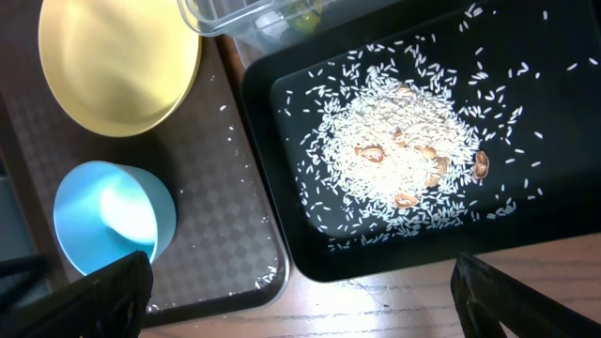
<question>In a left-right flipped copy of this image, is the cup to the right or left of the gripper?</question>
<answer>Right.</answer>
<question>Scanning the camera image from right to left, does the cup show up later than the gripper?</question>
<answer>Yes.</answer>
